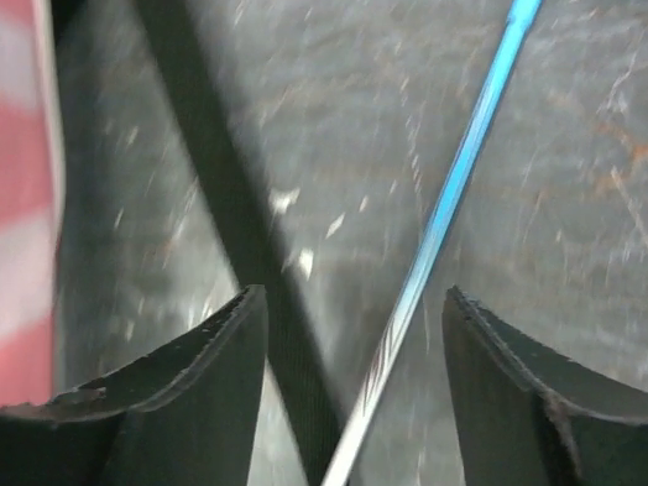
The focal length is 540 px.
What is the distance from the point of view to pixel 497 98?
19.3cm

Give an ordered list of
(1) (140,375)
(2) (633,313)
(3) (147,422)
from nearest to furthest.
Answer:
(3) (147,422)
(1) (140,375)
(2) (633,313)

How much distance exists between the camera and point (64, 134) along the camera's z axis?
21.7 cm

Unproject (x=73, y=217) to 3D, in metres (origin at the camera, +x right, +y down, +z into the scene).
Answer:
(-0.097, -0.010, 0.214)

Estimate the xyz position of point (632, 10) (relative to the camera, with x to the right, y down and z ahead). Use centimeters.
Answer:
(11.4, -8.6, 18.7)

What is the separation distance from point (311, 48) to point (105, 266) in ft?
0.38

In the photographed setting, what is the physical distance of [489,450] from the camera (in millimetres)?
94

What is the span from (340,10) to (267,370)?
0.14 metres

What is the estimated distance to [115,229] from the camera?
21.1cm

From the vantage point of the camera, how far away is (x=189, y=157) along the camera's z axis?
20.9 centimetres

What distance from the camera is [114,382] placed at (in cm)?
8.4

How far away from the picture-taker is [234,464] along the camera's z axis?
0.11 metres

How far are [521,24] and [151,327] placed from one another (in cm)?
17.9

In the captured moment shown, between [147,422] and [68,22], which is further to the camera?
[68,22]

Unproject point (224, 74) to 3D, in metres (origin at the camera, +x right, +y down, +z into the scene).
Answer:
(-0.038, -0.065, 0.209)

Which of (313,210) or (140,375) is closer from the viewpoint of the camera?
(140,375)

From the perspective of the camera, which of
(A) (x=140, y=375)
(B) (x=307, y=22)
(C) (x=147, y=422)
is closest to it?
(C) (x=147, y=422)

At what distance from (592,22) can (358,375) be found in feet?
0.51

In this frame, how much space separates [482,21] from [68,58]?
163 mm

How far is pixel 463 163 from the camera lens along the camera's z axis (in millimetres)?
193

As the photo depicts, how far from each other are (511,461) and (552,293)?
12.0 cm

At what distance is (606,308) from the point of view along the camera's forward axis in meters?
0.18

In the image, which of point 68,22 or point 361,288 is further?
point 68,22
